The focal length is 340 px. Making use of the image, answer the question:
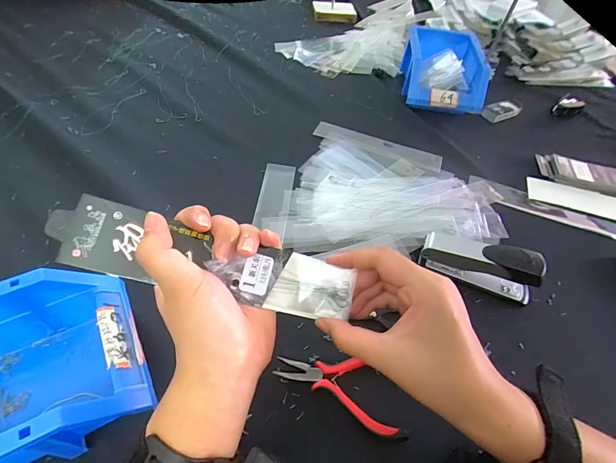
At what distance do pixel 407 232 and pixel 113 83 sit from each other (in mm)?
538

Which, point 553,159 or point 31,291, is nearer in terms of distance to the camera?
point 31,291

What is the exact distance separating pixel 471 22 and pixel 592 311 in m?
0.699

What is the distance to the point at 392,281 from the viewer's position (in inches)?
9.41

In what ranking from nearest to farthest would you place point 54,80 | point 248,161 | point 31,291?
point 31,291 → point 248,161 → point 54,80

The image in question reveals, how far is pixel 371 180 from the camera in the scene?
0.476 meters

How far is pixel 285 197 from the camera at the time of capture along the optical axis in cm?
44.5

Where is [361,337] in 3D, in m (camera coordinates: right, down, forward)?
(0.038, 0.075, 0.241)

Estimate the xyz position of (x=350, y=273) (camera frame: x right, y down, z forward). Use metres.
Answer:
(0.034, 0.033, 0.271)

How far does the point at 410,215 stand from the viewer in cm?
43.4

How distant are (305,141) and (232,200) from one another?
157mm

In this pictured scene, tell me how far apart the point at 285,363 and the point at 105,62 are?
626 mm

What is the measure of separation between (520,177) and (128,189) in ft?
1.823

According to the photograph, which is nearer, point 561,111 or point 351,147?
point 351,147

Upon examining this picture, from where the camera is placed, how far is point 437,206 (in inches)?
17.48

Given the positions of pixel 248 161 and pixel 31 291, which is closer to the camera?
pixel 31 291

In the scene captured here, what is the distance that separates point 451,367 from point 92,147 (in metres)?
0.500

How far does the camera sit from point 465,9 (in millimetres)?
849

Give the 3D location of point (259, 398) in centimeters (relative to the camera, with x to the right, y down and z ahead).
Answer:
(-4.3, 14.6, 29.7)

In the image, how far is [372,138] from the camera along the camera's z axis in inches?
21.07

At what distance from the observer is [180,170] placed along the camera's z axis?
1.514ft

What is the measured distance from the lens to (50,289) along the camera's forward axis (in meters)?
0.272

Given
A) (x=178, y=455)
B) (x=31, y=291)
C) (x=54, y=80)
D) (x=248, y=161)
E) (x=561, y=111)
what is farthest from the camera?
(x=561, y=111)
